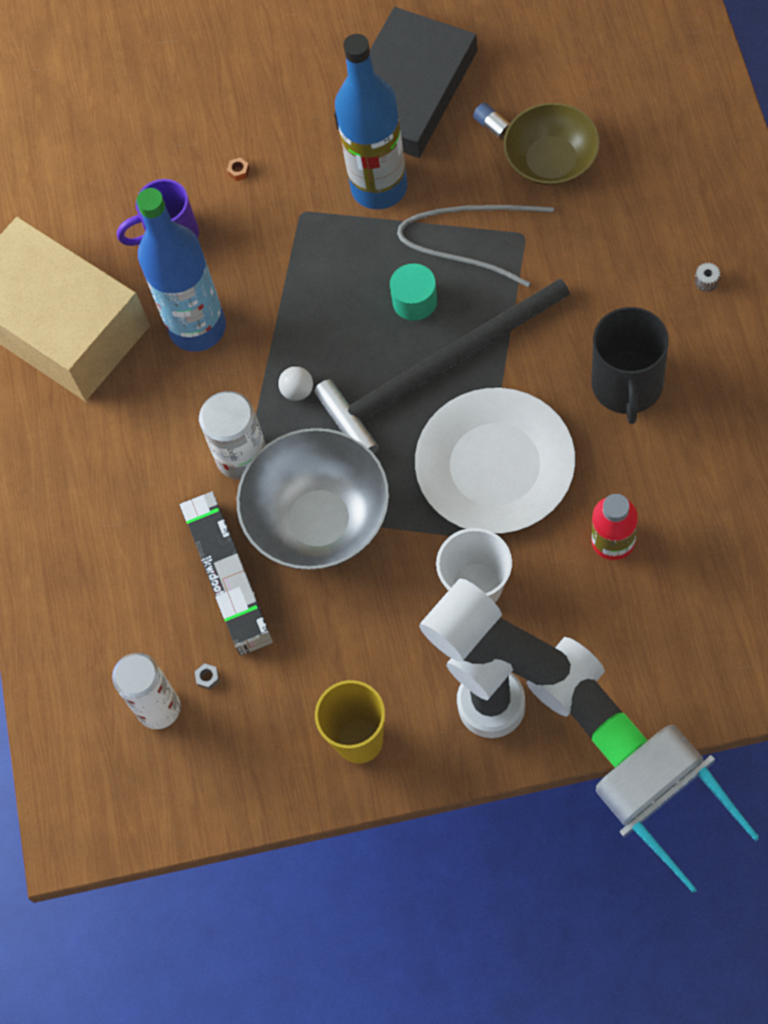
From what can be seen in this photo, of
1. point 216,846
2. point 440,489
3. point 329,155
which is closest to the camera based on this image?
point 216,846

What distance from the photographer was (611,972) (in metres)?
2.605

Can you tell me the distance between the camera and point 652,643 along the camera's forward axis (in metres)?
2.146

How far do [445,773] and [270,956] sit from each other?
690 mm

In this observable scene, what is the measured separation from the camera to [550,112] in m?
2.415

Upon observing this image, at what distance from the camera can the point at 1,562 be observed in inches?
89.00

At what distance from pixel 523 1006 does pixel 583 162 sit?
3.880ft

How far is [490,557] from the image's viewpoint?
2.177 m

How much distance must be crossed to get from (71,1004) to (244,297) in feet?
3.510

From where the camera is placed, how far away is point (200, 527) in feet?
7.257

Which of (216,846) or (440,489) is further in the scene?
(440,489)

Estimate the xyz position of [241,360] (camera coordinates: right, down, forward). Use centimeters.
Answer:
(-18.3, -19.5, 234.2)

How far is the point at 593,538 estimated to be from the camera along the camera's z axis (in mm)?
2174

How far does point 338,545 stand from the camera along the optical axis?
2.222 meters

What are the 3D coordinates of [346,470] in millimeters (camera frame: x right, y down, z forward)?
(-46, -51, 2244)

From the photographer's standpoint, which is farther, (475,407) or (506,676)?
(475,407)

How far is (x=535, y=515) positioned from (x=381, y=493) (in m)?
0.188
